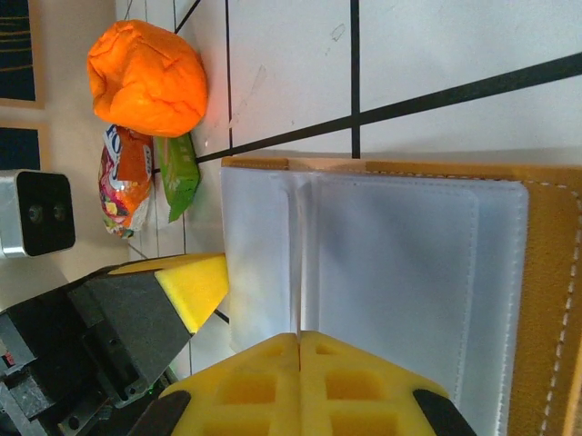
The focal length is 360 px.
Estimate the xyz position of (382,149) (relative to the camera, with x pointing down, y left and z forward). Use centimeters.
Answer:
(-2.1, -2.7, 10.6)

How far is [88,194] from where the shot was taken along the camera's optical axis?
0.597 m

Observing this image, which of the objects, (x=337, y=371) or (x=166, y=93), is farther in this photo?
(x=166, y=93)

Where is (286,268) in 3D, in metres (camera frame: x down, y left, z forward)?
(0.018, 0.001, 0.138)

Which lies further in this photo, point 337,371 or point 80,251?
point 80,251

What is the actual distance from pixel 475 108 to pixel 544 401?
0.204 ft

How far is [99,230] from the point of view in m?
0.608

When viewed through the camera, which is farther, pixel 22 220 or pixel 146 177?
pixel 146 177

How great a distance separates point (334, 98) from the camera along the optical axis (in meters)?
0.122

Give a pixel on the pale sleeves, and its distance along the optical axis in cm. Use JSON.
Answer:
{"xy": [409, 272], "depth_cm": 9.1}

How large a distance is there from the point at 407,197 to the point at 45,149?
63.9 centimetres

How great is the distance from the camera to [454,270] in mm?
81

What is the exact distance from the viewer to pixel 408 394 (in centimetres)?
6.1

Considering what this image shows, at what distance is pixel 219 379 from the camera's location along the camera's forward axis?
0.069m

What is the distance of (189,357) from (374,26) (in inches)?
11.00

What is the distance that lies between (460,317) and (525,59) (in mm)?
56

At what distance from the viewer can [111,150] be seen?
364 mm

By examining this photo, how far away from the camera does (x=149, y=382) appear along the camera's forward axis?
16.8cm
